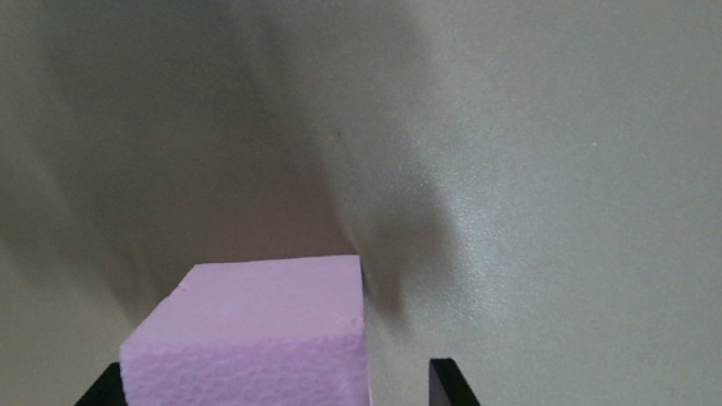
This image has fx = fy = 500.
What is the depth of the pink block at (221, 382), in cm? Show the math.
Physical span: about 5.7 cm
Edge pixels: (123, 389), (365, 373)
Span in pixels = sqrt((365 - 123)^2 + (389 - 373)^2) = 243 px
Distance = focal length * physical span / span in pixels = 500 * 5.7 / 243 = 11.7 cm
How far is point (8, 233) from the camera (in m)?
0.18
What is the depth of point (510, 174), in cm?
16.7
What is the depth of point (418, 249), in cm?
17.3
